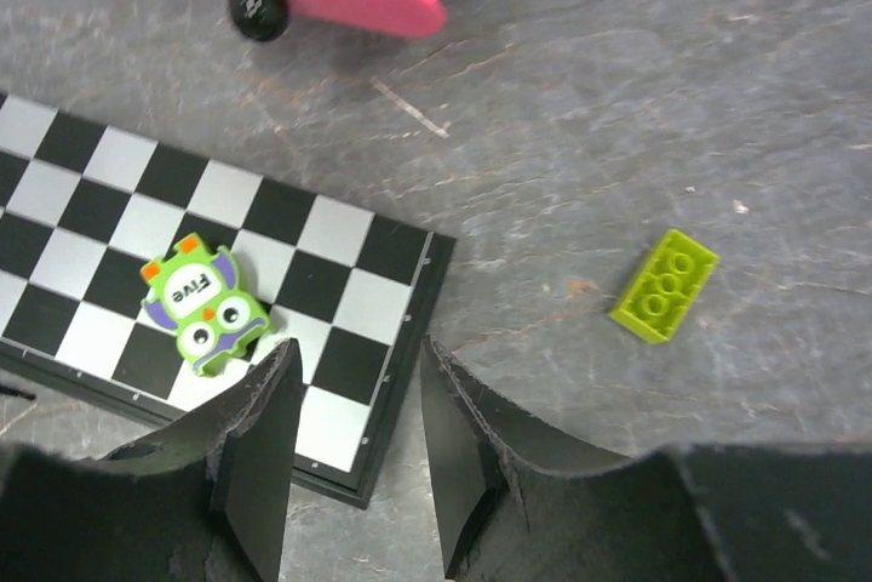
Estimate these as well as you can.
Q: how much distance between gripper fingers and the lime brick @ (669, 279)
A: 251 mm
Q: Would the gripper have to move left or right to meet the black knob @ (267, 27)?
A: left
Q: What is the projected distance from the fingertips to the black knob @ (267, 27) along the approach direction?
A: 182 mm
